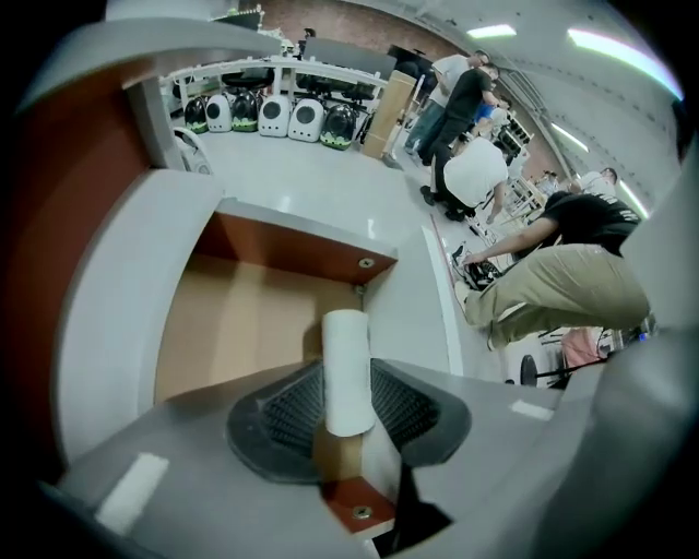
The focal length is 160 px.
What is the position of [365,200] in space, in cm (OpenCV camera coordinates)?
(12.5, -55.7, 110.1)

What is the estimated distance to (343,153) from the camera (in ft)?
4.496

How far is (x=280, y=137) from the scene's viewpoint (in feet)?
4.107

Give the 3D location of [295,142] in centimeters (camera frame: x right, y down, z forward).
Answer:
(-50.1, -130.3, 126.6)

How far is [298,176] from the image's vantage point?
102.9 cm

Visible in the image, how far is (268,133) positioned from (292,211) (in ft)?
3.831

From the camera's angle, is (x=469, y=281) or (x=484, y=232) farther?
(x=484, y=232)

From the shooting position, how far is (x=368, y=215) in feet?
3.396

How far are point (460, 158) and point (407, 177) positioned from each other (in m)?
0.639

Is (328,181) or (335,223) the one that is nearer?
(335,223)

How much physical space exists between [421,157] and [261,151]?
194.1 centimetres

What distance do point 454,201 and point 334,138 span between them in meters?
1.241

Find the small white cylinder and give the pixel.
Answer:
[347,367]

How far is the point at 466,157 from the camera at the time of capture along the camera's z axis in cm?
89.7

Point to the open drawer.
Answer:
[236, 326]

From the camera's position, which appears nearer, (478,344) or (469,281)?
(478,344)

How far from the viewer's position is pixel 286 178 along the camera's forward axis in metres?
0.988

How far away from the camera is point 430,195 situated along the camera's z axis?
1.361m

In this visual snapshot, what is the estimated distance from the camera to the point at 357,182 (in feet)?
3.881
